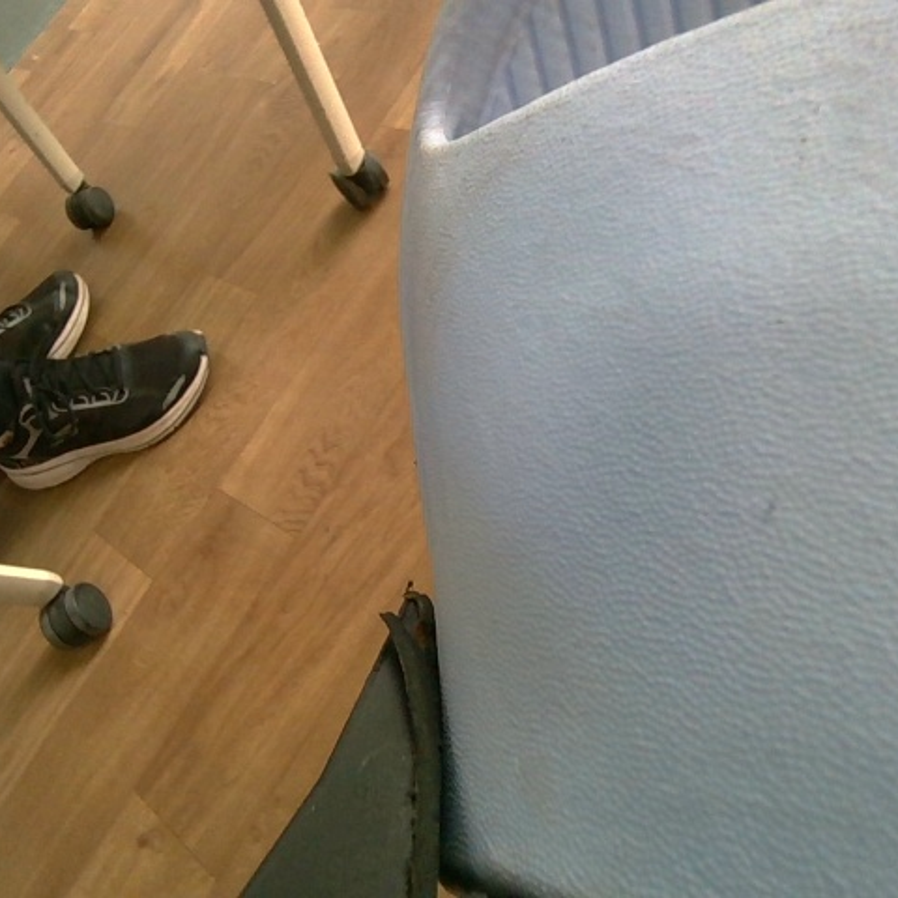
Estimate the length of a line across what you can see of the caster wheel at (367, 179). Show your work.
Real span: about 4.8 cm
Edge pixels: (343, 196), (383, 169)
Span in pixels = sqrt((383 - 343)^2 + (196 - 169)^2) = 48 px
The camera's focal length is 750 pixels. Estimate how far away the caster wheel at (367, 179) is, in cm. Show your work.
Depth = focal length * real span / span in pixels = 750 * 4.8 / 48 = 75.0 cm
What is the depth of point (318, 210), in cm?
82.4
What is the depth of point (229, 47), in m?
1.08
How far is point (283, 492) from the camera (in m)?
0.68
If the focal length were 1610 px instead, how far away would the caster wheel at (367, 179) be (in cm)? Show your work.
Depth = focal length * real span / span in pixels = 1610 * 4.8 / 48 = 161.0 cm
